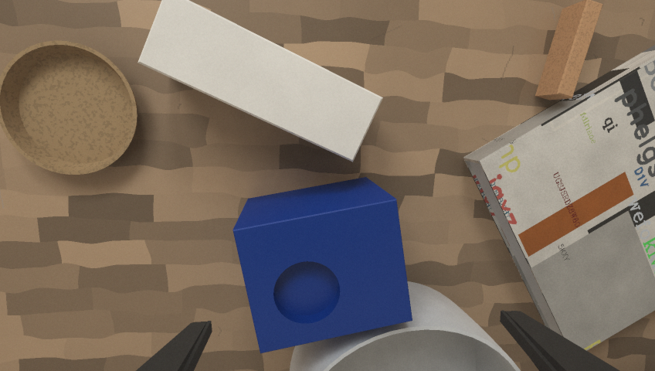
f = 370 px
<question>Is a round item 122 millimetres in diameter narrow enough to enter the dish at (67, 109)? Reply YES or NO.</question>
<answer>NO</answer>
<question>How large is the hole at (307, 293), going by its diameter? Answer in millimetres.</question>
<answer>30</answer>
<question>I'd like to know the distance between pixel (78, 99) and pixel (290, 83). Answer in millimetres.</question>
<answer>120</answer>
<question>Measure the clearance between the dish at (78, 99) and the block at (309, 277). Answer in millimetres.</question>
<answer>68</answer>
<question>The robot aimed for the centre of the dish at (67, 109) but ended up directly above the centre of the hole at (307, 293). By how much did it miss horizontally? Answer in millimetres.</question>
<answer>144</answer>
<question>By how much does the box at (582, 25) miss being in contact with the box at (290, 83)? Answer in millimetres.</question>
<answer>107</answer>
